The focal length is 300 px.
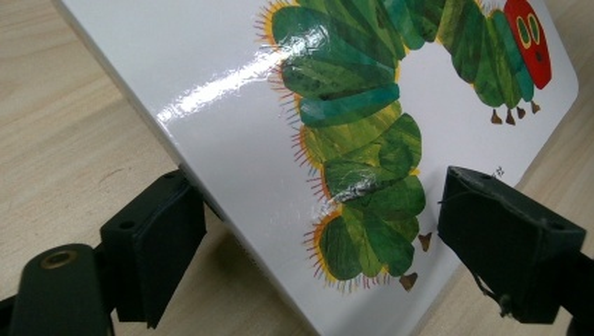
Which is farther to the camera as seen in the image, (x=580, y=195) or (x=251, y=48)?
(x=580, y=195)

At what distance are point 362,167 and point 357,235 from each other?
0.020 meters

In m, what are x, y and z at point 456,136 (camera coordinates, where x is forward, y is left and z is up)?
(0.100, -0.053, 0.010)

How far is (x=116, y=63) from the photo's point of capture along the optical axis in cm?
6.9

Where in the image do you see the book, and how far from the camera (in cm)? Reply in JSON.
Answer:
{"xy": [231, 105], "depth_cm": 7.8}

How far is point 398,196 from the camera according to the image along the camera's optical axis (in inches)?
3.75

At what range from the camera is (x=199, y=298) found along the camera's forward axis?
98mm

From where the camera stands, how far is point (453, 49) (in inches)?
4.06

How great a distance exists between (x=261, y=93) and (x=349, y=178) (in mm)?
34

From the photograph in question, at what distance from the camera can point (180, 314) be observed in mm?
95

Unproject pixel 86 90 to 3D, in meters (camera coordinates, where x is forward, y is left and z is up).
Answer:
(0.127, 0.088, 0.033)

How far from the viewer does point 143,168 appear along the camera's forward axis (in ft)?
0.378

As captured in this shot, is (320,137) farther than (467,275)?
No

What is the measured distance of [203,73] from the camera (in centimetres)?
7.4

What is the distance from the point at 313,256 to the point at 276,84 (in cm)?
4.8

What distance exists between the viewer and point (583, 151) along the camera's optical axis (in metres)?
0.165

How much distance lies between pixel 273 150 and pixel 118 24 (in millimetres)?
47

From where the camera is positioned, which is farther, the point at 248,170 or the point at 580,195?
the point at 580,195
